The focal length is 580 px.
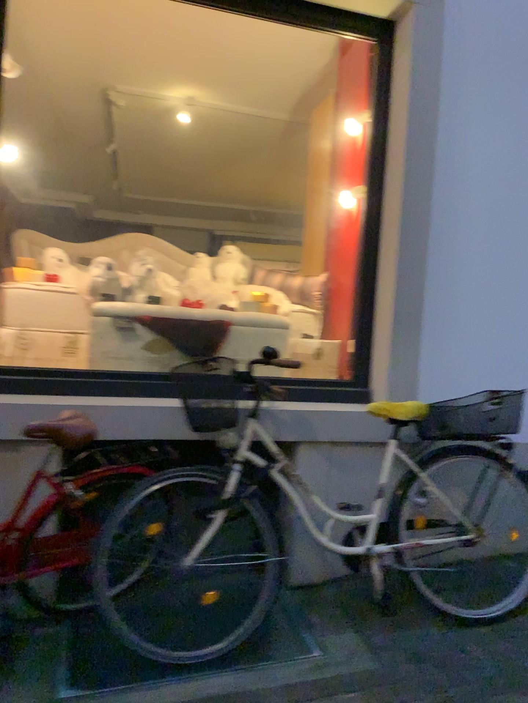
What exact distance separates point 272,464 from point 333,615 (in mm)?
699

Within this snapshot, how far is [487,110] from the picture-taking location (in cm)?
292

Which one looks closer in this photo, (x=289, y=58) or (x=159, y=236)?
(x=159, y=236)

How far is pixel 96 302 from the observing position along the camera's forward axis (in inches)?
105

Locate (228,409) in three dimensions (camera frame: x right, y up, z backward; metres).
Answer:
(-0.14, -0.27, -2.37)

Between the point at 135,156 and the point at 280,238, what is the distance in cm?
78

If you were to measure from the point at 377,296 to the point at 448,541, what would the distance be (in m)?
1.15

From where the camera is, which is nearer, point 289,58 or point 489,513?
point 489,513

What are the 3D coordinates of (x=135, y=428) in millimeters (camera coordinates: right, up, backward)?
(-531, -351, -2416)

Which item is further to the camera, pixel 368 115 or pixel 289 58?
pixel 289 58

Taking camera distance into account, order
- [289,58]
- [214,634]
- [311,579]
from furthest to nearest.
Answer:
1. [289,58]
2. [311,579]
3. [214,634]

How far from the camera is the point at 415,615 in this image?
8.01ft

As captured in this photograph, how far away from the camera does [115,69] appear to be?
14.4ft

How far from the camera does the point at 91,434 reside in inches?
92.9

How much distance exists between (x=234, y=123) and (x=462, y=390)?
1.72 meters

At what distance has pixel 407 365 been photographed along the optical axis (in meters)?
2.84

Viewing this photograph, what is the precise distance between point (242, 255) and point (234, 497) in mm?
1156

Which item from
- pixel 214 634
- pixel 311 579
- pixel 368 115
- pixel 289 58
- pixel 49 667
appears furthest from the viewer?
pixel 289 58

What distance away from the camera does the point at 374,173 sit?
9.50ft

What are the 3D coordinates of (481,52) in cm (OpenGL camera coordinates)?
(108, 145, -290)

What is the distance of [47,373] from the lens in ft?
8.44

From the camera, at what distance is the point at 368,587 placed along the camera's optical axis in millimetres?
2662

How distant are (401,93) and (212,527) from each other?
221 cm
